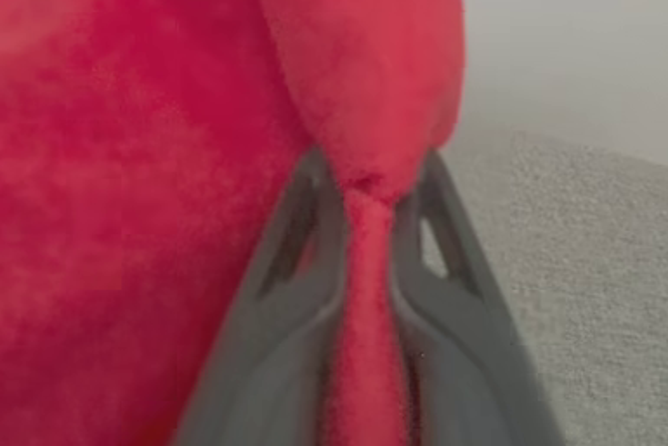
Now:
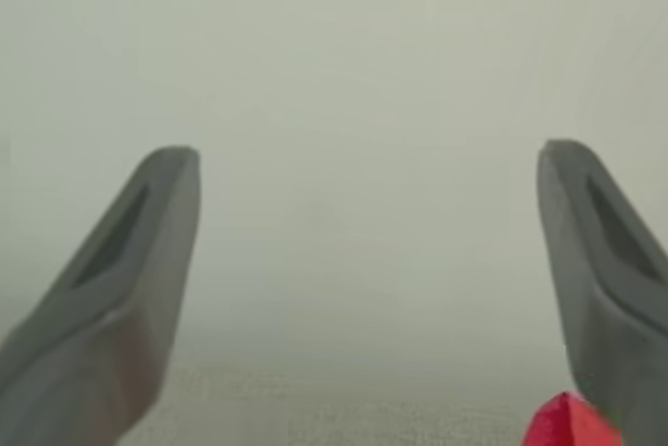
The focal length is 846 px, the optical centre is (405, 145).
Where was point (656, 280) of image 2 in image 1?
on the gripper
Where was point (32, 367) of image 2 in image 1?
on the gripper
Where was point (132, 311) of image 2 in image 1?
on the gripper
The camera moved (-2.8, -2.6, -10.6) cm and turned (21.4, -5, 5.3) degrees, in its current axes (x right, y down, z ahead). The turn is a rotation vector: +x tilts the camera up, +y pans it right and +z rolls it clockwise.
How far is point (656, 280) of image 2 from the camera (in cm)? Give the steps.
Match in image 1: it moves with the camera, so can't triangulate
Depth ≈ 8.7 cm
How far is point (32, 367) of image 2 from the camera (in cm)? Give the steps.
Match in image 1: it moves with the camera, so can't triangulate
Depth ≈ 7.5 cm
